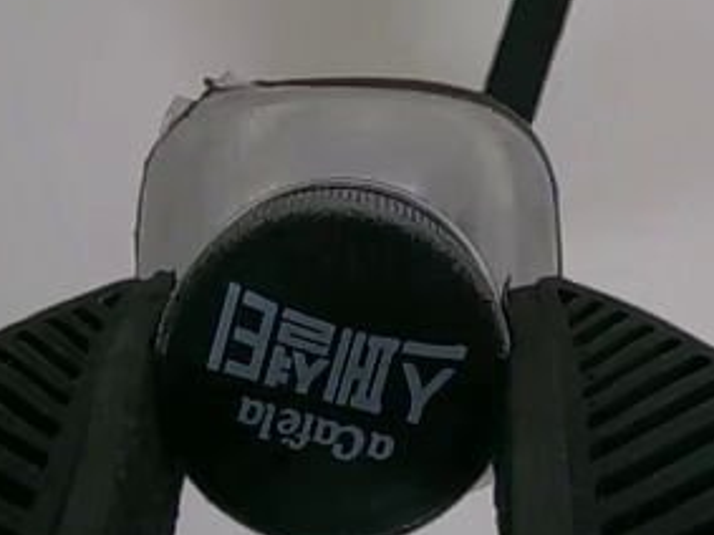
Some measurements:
est. distance pixel (634,475) to pixel (16,36) (inches) = 10.8
pixel (195,405) → pixel (357,314) length (inches) = 0.8
farther from lens, pixel (124,241) or pixel (584,511) = pixel (124,241)
pixel (634,475) depth (inches) = 3.4
estimated 3D distance, pixel (634,210) to pixel (584,511) (inches) = 10.2
distance from camera to pixel (195,405) (inches) = 4.3
range to pixel (16,36) (inches) = 12.2
farther target (pixel (634,210), pixel (357,314)) = pixel (634,210)
